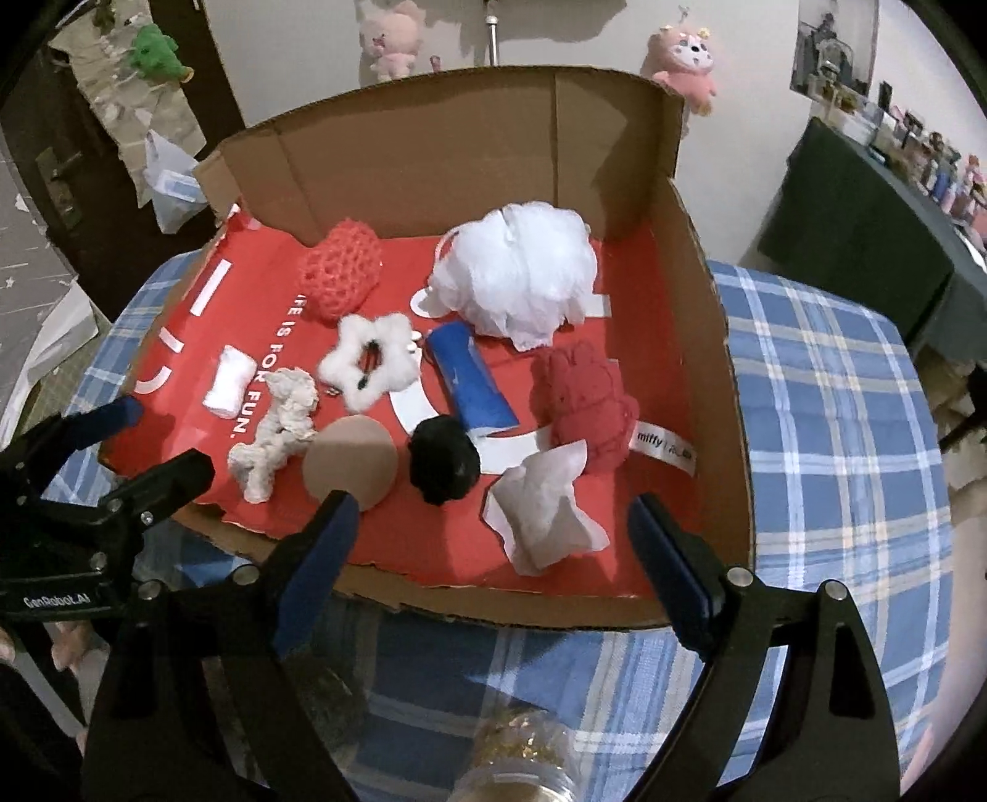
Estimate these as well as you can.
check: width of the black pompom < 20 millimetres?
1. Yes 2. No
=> 2
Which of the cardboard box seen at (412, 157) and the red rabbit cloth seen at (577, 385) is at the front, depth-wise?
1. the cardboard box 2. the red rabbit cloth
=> 2
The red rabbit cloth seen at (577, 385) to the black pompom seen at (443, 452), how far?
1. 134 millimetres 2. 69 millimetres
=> 2
